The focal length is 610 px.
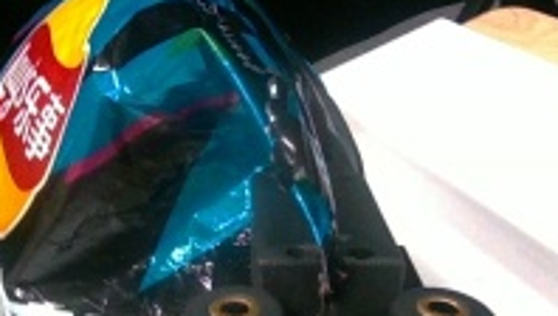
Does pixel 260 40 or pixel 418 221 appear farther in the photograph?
pixel 418 221

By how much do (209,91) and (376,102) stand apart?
306 millimetres

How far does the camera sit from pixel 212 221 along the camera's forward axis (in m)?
0.113

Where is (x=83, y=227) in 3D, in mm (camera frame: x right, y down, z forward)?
(-39, 14, 119)

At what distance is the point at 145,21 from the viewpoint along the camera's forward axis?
0.121 meters

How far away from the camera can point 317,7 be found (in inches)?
47.04

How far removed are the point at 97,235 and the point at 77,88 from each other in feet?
0.099

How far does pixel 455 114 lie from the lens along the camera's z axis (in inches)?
15.08

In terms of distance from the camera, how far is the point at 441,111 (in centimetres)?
38.7

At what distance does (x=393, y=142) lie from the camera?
1.044ft

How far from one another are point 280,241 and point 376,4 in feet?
4.075

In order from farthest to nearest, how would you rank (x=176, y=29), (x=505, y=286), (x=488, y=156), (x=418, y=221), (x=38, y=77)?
1. (x=488, y=156)
2. (x=418, y=221)
3. (x=505, y=286)
4. (x=38, y=77)
5. (x=176, y=29)

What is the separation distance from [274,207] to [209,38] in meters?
0.039

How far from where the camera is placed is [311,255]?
0.082 metres

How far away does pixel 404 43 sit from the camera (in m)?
0.463

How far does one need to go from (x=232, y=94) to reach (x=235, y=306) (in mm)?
48

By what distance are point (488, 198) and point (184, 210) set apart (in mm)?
188

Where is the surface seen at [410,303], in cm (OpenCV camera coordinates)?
(1.6, 1.8, 7.5)

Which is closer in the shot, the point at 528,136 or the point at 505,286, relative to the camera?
the point at 505,286

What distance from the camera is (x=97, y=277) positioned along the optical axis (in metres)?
0.120

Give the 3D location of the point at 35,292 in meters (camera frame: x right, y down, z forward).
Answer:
(-0.050, 0.028, 0.123)

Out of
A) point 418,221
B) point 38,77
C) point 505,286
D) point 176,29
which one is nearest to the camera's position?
point 176,29

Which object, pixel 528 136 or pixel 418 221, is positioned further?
pixel 528 136
